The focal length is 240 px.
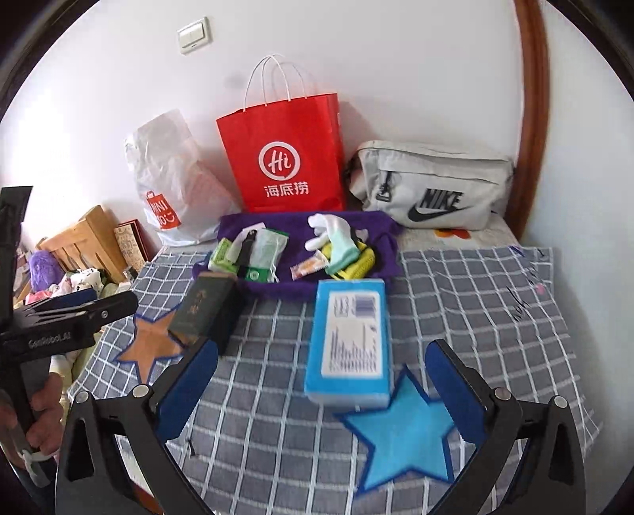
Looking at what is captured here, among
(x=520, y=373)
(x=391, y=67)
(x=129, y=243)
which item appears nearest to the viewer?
(x=520, y=373)

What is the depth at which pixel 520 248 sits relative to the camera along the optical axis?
391 millimetres

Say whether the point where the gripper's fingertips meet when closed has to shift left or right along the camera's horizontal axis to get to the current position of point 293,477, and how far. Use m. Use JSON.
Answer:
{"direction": "left", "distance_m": 0.033}

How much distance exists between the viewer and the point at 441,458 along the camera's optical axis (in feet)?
0.613

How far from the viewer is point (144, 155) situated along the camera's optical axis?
35.5 cm

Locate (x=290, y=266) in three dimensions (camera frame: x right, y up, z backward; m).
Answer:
(-0.058, 0.005, -0.444)

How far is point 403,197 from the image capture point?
0.446 meters

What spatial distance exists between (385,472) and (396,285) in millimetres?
280

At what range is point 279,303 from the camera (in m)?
0.391

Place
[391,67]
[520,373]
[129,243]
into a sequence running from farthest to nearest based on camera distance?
1. [129,243]
2. [391,67]
3. [520,373]

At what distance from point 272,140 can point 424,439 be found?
530 millimetres

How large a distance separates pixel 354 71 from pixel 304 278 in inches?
17.71

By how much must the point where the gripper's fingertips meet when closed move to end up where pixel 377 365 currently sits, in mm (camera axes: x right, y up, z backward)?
(57, -64, -110)

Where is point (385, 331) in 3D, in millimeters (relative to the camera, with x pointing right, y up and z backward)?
(73, -71, -268)

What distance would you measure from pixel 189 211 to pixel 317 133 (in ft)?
1.008

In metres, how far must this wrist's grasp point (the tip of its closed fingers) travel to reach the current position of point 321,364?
0.136

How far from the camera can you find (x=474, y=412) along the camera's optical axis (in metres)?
0.061

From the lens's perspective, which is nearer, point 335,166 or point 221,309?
point 221,309

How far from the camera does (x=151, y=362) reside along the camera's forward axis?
0.321 m

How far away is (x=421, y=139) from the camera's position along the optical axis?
481 mm

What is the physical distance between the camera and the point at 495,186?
0.398 m

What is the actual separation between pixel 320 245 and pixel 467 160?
1.134 ft

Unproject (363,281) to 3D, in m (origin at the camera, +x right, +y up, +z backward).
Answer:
(0.055, -0.016, -0.323)

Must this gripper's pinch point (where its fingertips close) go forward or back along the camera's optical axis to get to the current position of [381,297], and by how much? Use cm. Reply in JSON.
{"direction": "forward", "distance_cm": 17.3}

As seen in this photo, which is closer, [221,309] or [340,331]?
[340,331]
